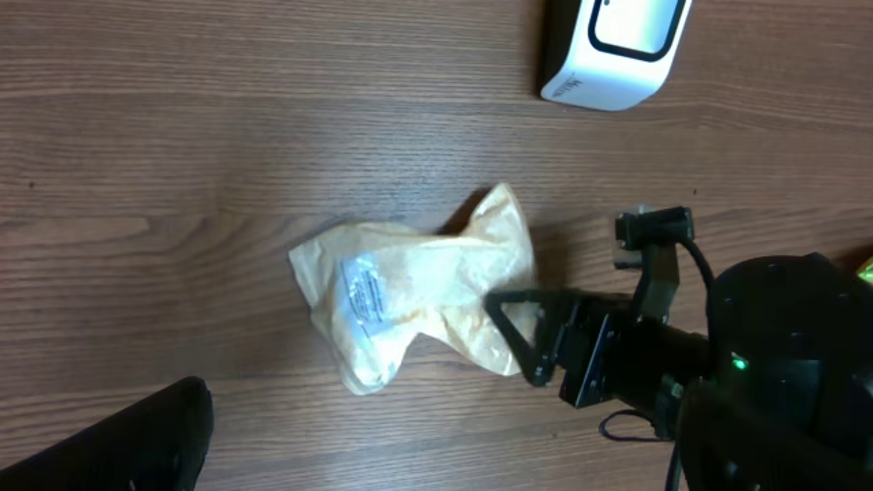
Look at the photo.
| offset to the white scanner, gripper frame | 12.6 cm right; 6.9 cm up; 28.9 cm forward |
